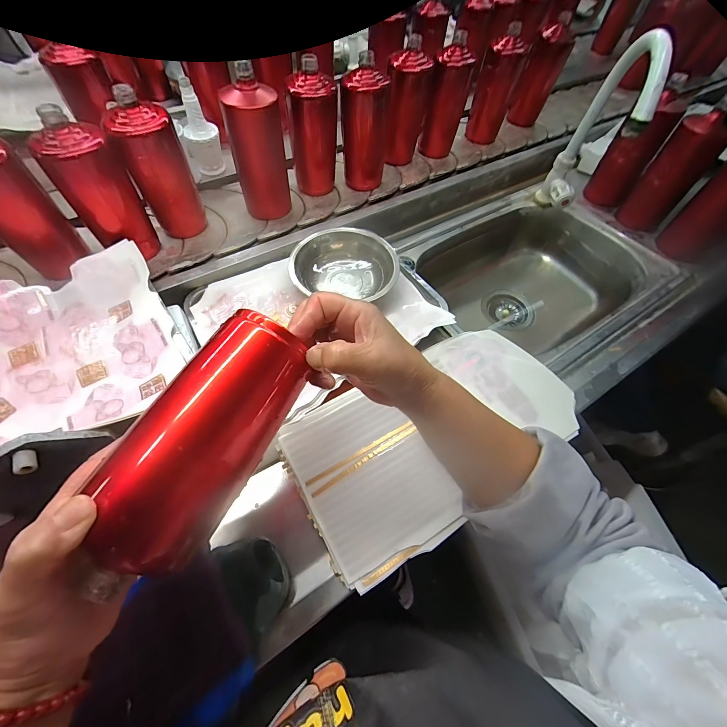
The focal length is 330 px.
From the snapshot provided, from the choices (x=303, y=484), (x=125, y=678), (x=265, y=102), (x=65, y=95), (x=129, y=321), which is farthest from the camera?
(x=65, y=95)

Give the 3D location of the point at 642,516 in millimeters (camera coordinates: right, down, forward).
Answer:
(689, 378, 816)

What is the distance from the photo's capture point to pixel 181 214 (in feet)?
1.778

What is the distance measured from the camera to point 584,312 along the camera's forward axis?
26.56 inches

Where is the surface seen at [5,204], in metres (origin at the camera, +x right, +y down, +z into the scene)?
(-0.457, -0.203, 0.421)

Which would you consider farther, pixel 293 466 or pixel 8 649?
pixel 293 466

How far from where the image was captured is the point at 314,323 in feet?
0.829

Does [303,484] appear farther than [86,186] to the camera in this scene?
No

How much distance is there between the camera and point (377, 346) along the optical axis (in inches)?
9.44

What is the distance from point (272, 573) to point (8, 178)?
1.852ft

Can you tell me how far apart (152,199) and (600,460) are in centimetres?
111.8

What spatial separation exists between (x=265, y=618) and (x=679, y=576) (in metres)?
0.327

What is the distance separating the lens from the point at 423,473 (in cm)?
36.7

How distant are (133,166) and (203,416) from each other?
45.9 cm

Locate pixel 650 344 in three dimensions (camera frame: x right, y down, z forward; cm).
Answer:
(45.4, -3.0, 52.2)

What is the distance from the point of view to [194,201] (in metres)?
0.544

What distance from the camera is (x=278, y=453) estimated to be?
38.2 cm

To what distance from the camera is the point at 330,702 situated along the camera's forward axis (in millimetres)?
214

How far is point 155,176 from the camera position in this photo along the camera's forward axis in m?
0.486

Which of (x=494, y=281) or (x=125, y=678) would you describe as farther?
(x=494, y=281)

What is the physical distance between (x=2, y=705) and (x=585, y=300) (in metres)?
0.883

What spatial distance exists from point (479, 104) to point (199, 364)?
89.4 cm

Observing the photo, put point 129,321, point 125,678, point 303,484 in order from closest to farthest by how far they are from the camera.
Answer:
point 125,678 → point 303,484 → point 129,321
